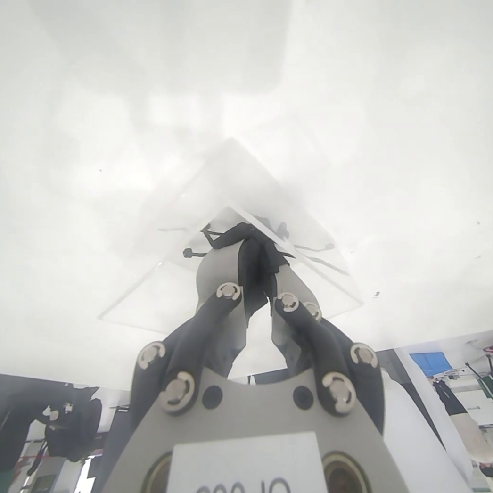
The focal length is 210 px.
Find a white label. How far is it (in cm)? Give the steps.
Position in the image: (269, 465)
Edge pixels: (171, 464), (321, 464)
Size in the image = 321 - 171 = 150 px
Physical size ≈ 3.4 cm
Depth = focal length · physical size / size in the image = 210 · 3.4 / 150 = 4.8 cm
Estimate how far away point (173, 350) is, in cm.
7.5
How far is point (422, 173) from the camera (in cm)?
10.4
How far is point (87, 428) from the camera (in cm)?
189.5
